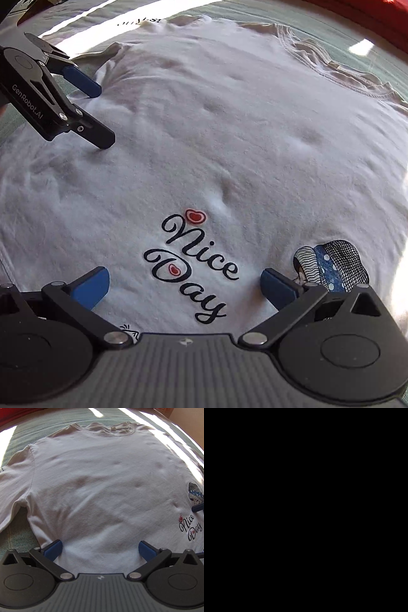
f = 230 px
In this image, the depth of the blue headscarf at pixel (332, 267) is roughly 145mm.
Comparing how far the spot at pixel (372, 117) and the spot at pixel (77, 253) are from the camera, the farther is the spot at pixel (372, 117).
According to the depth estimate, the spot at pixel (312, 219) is 159mm from the camera.
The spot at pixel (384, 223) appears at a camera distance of 153mm.
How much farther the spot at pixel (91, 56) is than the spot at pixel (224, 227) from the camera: 113mm.
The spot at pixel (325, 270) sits 144mm from the camera.
